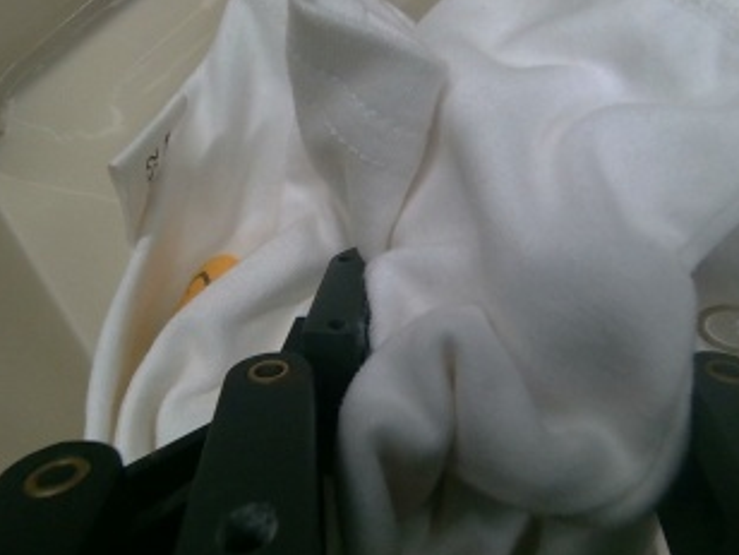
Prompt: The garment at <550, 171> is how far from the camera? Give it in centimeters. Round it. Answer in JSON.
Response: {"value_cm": 7}

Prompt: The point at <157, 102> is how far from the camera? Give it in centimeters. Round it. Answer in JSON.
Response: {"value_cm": 16}

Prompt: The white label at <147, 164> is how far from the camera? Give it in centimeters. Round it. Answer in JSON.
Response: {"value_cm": 12}

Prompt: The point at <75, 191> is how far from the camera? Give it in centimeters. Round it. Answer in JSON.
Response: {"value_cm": 17}

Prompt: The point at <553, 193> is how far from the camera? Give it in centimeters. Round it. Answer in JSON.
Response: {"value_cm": 7}

